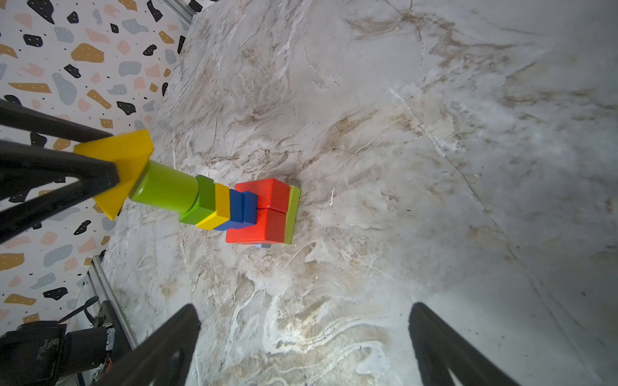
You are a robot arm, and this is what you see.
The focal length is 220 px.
Taking depth into account, what's the distance between the yellow wedge block at (129, 150) and the green cylinder at (168, 188)?
Just about 1.3 inches.
Estimate, in the real 3D scene, the distance from the spot at pixel (380, 69) to the spot at pixel (168, 109).
Around 21.9 inches.
Now determine: the yellow wedge block at (129, 150) or the green cylinder at (168, 188), which is farther from the camera?
The green cylinder, it's more distant.
